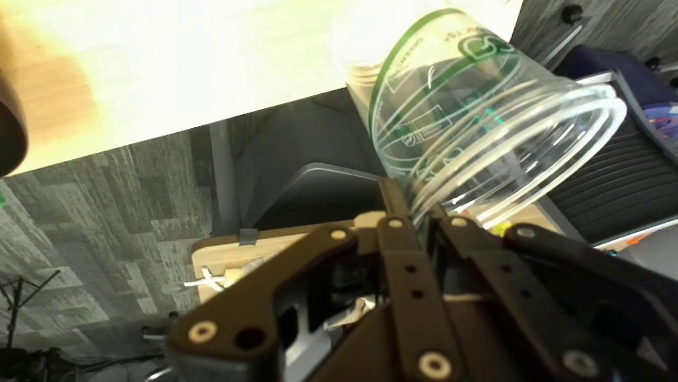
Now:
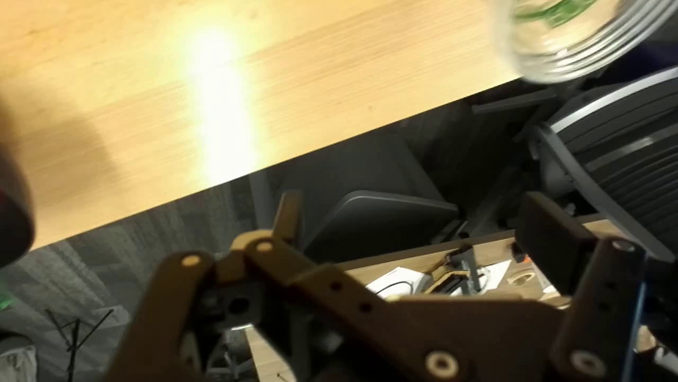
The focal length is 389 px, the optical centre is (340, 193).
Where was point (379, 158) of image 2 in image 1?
[338, 135]
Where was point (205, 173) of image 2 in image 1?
[174, 118]
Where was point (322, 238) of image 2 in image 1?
[278, 207]
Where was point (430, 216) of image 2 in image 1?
hidden
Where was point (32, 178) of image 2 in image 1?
[19, 106]
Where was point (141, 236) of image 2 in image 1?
[95, 196]
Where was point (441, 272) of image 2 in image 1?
hidden
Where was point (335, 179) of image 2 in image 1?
[294, 150]
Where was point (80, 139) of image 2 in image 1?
[67, 75]
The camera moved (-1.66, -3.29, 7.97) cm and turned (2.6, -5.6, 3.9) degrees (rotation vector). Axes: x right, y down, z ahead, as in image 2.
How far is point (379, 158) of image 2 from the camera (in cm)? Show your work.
Same point in image 1: (338, 135)
Lens distortion: small
Corrected for the turn = (338, 135) rotated by (-2.6, 5.6, -3.9) degrees = (373, 152)
Disparity in x = 373 − 379 = -6 px, too small to triangulate
Estimated depth ≈ 143.0 cm
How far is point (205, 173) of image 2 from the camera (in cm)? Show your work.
Same point in image 1: (174, 118)
Lens distortion: small
Corrected for the turn = (174, 118) rotated by (-2.6, 5.6, -3.9) degrees = (214, 148)
Disparity in y = 148 − 173 = -25 px
Pixels from centre = 148 − 193 = -45 px
Depth = (focal length × move down − pixels from centre × move ahead) / disparity = (389 × (-3.29) − (-45) × 7.97) / (-25) = (-1279.81 − (-358.65)) / (-25) = -921.16 / (-25) = 36.8 cm
